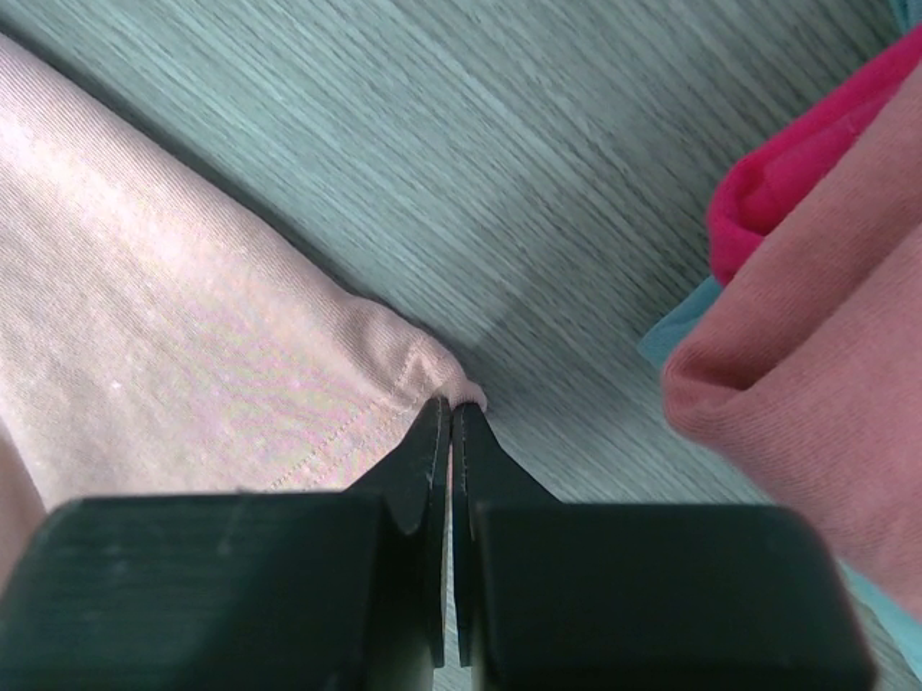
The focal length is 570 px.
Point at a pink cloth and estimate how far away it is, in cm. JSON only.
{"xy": [770, 180], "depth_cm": 10.6}
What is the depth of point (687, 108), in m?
0.124
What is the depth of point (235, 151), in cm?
13.4
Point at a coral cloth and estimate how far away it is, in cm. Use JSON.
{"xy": [795, 377], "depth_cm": 7.6}
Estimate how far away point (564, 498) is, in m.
0.163
